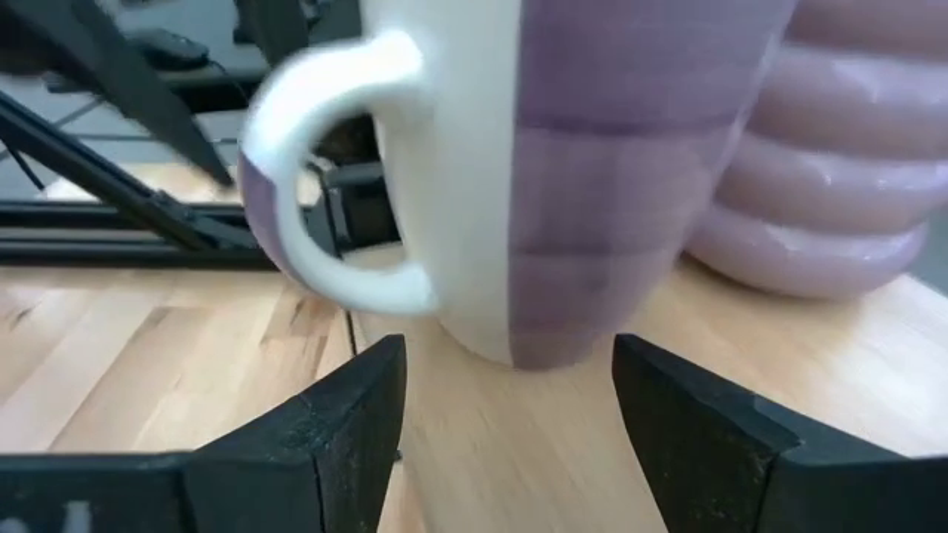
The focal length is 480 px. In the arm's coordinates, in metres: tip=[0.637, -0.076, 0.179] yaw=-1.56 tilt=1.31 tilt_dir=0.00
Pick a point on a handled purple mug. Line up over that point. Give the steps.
Handled purple mug: pixel (593, 178)
Spot straight below the gripper: (516, 349)
Offset right in the image ≈ 0.008 m
Offset up in the image ≈ -0.004 m
Image right, in the arm's axes = (cos(yaw), sin(yaw)) = (cos(-1.56), sin(-1.56)) = (0.011, -1.000)
Image up, in the arm's axes = (-sin(yaw), cos(yaw)) = (1.000, 0.011)
Move = offset right × image right + offset up × image up = 0.008 × (0.011, -1.000) + (-0.004) × (1.000, 0.011) = (-0.004, -0.008) m
Target = tip + move = (0.637, -0.076) + (-0.004, -0.008) = (0.633, -0.084) m
Distance to move = √((-0.004)² + (-0.008)²) = 0.009 m
Lined up to begin with (within 0.02 m)? 0.009 < 0.02, so yes
